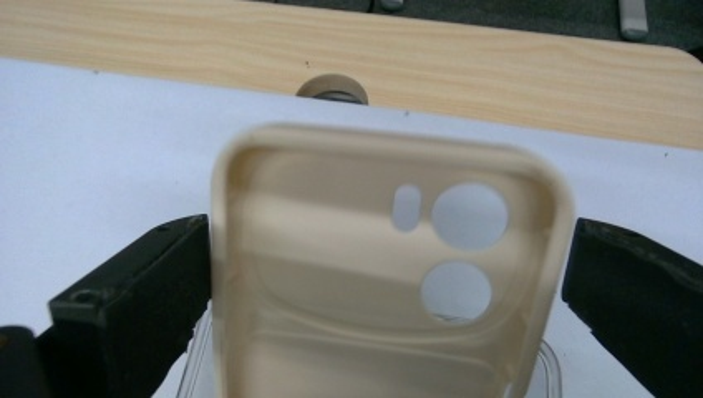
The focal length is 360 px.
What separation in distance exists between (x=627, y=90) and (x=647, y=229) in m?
0.096

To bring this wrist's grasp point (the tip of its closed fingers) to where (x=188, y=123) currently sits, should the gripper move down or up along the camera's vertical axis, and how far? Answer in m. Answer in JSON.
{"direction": "up", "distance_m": 0.051}

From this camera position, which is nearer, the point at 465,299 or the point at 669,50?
the point at 465,299

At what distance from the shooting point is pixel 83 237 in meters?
0.191

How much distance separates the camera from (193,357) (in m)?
0.168

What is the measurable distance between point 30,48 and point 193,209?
0.600ft

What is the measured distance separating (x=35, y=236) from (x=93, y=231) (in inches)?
1.25

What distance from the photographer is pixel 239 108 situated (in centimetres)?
21.4

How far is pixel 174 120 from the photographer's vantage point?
8.40 inches

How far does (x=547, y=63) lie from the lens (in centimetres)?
23.2

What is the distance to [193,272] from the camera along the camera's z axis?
7.7 centimetres

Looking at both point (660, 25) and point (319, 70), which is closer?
point (319, 70)

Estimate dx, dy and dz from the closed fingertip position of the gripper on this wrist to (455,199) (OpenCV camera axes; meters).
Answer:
(0.045, -0.006, 0.075)

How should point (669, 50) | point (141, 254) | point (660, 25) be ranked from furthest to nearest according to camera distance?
1. point (660, 25)
2. point (669, 50)
3. point (141, 254)

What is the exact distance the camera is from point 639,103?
219mm

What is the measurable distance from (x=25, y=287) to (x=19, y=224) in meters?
0.037

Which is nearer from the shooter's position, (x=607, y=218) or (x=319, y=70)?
(x=607, y=218)

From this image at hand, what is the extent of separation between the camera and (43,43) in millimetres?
249

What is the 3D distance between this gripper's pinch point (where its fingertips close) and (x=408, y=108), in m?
0.133

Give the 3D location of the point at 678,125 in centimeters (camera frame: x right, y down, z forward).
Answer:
(19.6, -4.4, 21.4)

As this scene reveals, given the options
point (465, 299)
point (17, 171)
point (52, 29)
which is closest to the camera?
point (465, 299)

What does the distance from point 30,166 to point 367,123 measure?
0.196 meters

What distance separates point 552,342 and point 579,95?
0.501 feet

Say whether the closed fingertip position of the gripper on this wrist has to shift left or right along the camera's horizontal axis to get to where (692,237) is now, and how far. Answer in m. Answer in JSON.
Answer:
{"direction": "right", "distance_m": 0.159}

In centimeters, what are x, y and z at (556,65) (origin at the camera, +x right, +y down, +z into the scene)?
(13.3, -8.6, 23.1)

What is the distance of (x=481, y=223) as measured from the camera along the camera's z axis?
18.3cm

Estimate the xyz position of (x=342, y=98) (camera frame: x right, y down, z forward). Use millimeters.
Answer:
(-6, -65, 235)
